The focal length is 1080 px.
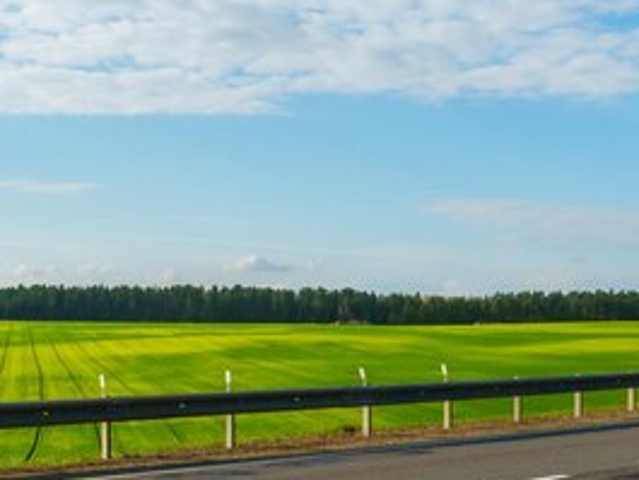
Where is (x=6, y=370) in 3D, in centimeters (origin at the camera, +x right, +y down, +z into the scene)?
(-1402, 581, 4705)

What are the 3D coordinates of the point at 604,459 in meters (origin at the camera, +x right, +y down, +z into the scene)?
(4.05, 3.15, 15.57)

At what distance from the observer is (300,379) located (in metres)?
39.7

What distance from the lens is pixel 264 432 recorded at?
24.3 m

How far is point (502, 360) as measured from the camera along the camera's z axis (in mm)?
56467

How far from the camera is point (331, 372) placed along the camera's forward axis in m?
44.3

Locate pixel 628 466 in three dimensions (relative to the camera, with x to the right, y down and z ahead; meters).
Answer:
(4.17, 3.09, 14.77)

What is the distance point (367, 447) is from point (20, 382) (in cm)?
2584

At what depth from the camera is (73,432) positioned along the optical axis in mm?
24567

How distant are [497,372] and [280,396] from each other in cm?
3069

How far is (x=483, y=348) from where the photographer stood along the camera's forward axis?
6901cm

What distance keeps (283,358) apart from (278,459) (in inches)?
1557

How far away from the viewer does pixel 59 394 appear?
3486 cm

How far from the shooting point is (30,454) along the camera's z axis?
1990cm

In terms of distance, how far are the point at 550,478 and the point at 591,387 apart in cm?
1092

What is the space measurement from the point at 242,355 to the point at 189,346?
10.7m

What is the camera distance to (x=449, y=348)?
66.4 metres
